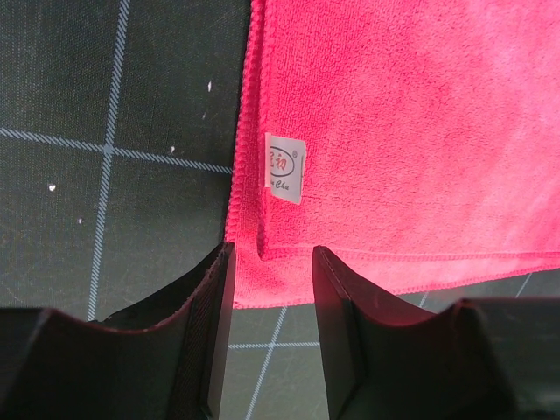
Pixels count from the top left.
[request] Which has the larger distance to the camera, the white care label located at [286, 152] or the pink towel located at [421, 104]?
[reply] pink towel
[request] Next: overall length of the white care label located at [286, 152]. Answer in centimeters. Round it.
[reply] 3
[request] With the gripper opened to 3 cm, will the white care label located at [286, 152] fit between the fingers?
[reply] yes
